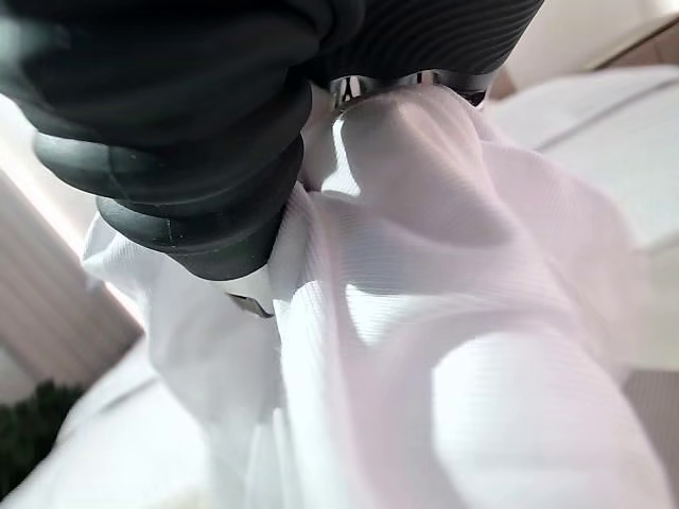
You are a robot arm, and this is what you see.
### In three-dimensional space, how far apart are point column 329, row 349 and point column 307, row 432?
0.018 meters

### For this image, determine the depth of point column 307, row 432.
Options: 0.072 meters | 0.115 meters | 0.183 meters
0.072 meters

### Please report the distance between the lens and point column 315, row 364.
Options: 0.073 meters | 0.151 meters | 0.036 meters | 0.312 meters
0.073 meters

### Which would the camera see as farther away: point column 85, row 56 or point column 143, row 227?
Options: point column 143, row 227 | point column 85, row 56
point column 143, row 227

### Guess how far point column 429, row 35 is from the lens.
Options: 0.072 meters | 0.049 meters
0.072 meters

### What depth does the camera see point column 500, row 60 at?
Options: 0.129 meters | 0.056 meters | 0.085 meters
0.085 meters

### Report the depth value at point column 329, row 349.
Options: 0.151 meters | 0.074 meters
0.074 meters

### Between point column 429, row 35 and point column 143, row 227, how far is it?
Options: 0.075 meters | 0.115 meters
0.075 meters

